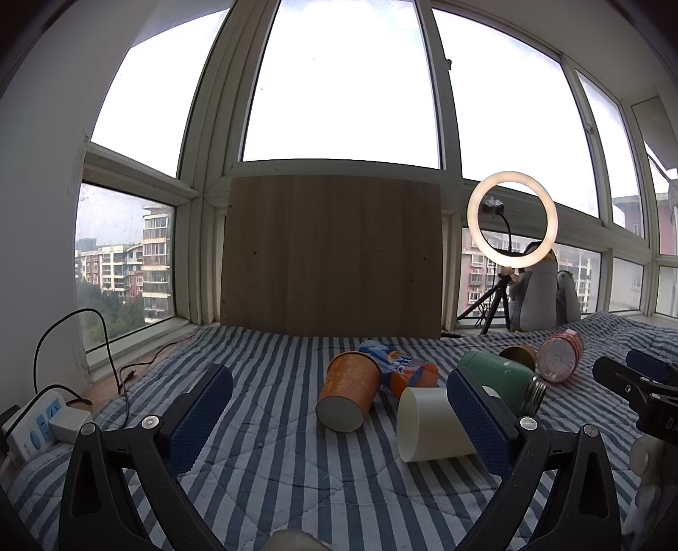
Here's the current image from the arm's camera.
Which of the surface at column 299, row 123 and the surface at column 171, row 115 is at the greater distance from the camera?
The surface at column 299, row 123.
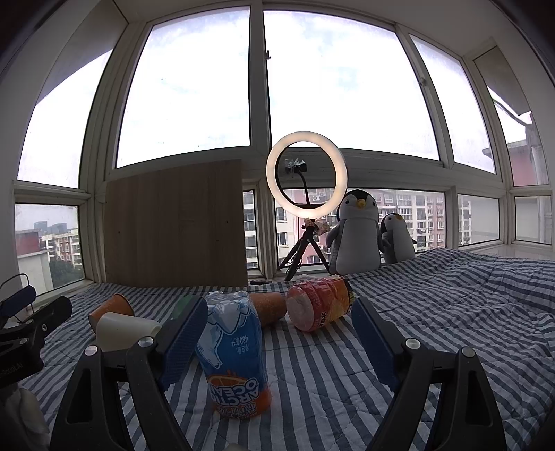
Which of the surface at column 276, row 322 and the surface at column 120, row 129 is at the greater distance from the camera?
The surface at column 120, row 129.
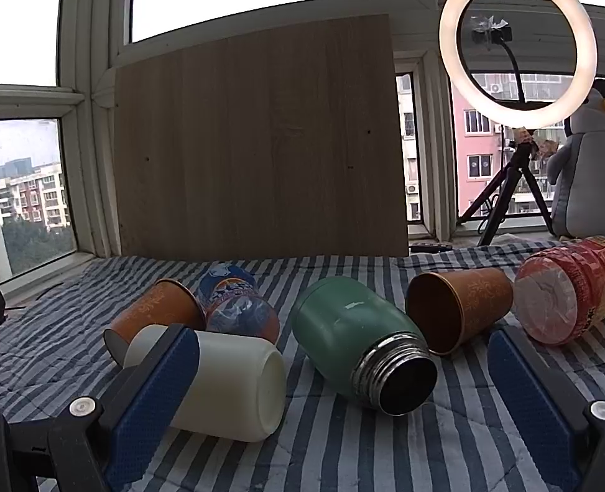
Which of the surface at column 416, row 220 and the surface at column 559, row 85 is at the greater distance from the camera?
The surface at column 416, row 220.
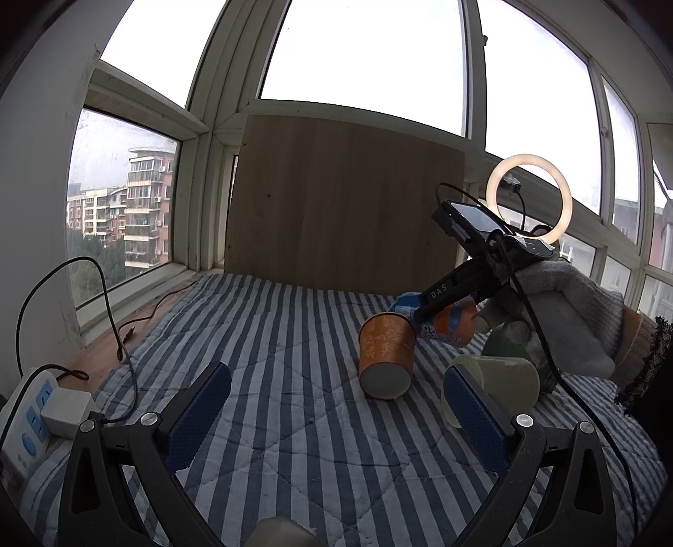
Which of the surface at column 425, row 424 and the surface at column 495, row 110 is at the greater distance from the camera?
The surface at column 495, row 110.
